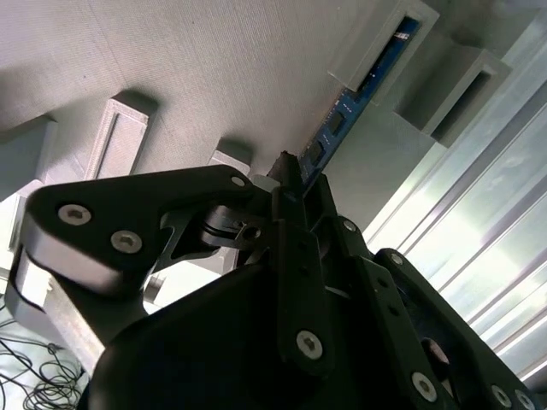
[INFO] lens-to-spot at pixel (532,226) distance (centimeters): 19.1
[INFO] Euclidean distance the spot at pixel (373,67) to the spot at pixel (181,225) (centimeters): 8.8
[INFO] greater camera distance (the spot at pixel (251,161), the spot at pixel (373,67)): spot at pixel (251,161)
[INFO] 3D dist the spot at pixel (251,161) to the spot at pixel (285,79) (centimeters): 4.1
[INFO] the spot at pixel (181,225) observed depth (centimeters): 10.0
